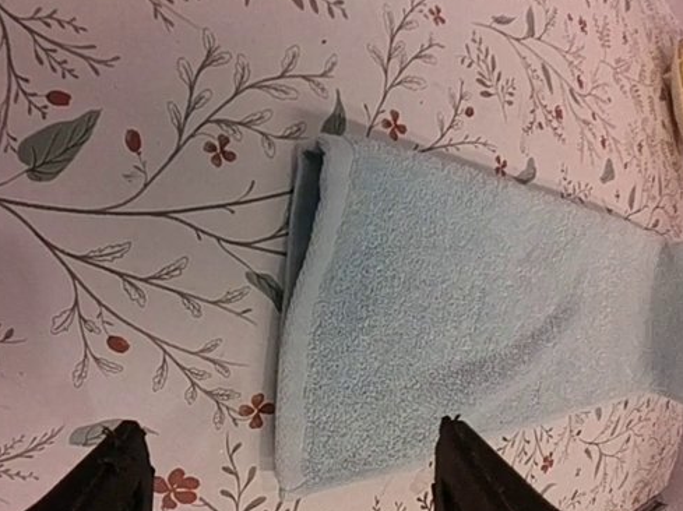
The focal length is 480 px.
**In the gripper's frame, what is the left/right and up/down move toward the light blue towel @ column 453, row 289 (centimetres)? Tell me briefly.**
You'd move 7.8 centimetres right and 4.5 centimetres down.

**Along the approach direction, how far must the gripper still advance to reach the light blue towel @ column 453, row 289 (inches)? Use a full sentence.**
The remaining forward travel before the fingers are even with the light blue towel @ column 453, row 289 is 4.8 inches.

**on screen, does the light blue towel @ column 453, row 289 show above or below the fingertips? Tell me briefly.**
The light blue towel @ column 453, row 289 appears above the fingertips in the 2D image.

